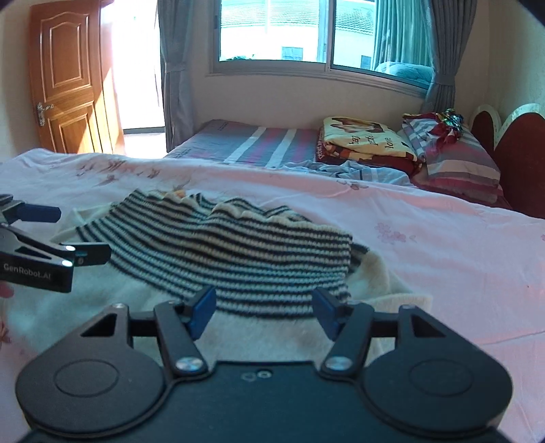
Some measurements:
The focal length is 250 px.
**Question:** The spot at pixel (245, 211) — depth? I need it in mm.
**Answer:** Approximately 279mm.

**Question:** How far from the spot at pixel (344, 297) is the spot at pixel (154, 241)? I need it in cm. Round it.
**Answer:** About 20cm.

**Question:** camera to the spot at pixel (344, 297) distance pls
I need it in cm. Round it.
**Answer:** Maybe 20cm.

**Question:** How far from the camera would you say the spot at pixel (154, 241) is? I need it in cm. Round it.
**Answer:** It's 26cm away.

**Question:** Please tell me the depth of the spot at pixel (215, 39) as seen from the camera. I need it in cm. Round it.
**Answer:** The spot at pixel (215, 39) sits about 146cm away.

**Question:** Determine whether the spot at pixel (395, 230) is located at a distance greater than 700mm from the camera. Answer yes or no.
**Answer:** No.

